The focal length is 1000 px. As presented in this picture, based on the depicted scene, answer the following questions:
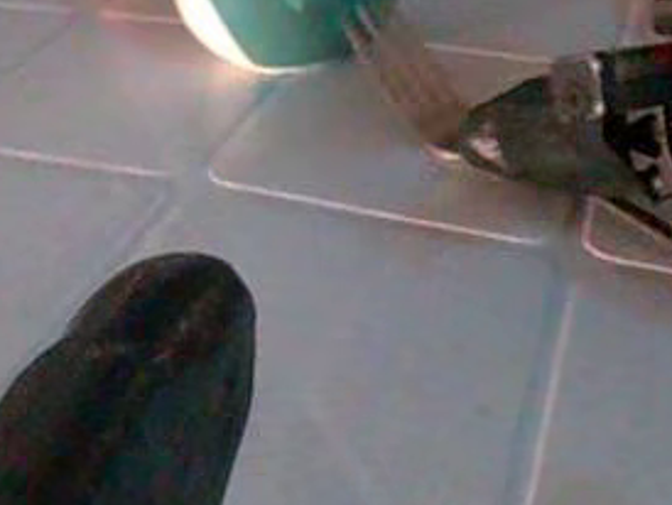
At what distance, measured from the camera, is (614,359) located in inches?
8.15

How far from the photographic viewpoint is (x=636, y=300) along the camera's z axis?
22.2cm

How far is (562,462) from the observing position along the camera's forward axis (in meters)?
0.186

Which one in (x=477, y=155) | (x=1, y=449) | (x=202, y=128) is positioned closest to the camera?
(x=1, y=449)

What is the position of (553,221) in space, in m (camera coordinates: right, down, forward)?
(0.056, -0.008, 0.251)

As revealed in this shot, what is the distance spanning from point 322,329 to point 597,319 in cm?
6.2

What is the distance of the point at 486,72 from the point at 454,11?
57 millimetres

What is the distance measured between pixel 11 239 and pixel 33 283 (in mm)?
24

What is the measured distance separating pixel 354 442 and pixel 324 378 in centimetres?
2.1

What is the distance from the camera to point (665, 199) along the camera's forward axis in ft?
0.678

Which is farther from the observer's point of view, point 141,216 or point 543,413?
point 141,216

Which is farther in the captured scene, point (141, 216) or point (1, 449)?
point (141, 216)

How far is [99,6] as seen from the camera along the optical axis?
0.416 m

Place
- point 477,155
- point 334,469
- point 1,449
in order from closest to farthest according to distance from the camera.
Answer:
point 1,449, point 334,469, point 477,155

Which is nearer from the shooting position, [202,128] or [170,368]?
[170,368]

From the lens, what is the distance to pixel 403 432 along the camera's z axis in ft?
0.650

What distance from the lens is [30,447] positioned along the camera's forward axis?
0.071 metres

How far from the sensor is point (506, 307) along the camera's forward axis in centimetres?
22.6

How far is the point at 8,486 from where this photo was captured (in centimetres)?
6.8

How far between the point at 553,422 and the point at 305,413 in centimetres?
5.1

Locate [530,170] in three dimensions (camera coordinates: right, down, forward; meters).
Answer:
(0.048, -0.020, 0.237)

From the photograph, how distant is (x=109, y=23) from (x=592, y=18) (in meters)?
0.183

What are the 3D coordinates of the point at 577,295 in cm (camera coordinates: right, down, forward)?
(5.6, 1.0, 22.6)
